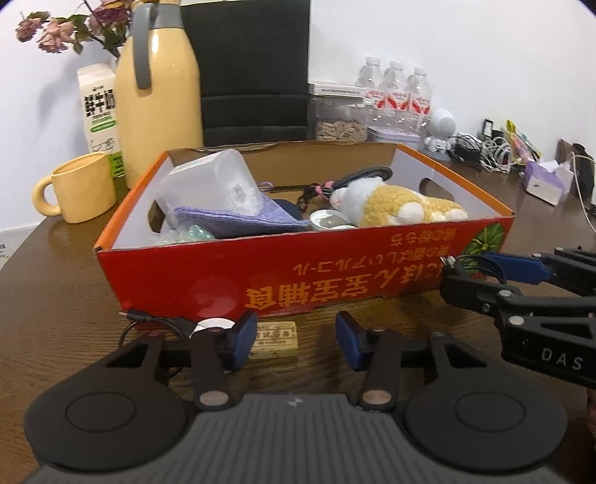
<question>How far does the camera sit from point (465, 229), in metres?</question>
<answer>The camera is 0.182 metres from point (465, 229).</answer>
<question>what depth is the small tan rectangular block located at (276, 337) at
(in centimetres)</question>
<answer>About 16.3 centimetres from the camera.</answer>
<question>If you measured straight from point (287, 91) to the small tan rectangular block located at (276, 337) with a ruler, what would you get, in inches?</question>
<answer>About 17.6 inches.</answer>
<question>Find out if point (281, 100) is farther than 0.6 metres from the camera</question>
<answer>No</answer>
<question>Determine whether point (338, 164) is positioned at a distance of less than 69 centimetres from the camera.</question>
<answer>Yes</answer>
